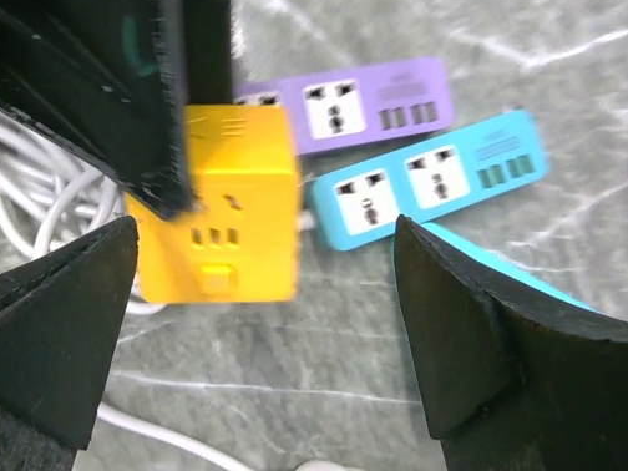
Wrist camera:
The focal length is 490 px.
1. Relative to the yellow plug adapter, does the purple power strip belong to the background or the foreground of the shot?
the background
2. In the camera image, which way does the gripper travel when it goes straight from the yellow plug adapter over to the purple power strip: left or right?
right
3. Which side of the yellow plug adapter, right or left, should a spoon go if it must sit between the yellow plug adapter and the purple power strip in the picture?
right
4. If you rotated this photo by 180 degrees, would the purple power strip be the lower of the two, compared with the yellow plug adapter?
yes
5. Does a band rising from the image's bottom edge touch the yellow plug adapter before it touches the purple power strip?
yes
